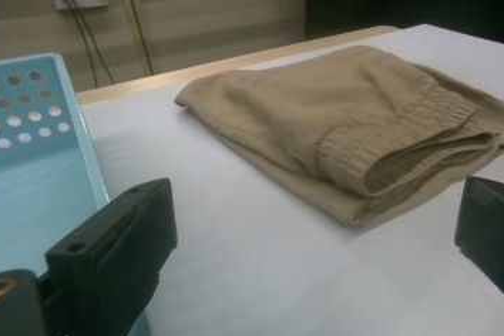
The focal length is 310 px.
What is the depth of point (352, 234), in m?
0.21
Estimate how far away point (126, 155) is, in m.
0.28
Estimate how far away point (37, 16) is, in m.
1.07
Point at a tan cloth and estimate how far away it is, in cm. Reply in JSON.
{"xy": [359, 126], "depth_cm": 25.4}
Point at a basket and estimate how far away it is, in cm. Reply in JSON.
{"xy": [44, 192], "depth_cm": 24.0}
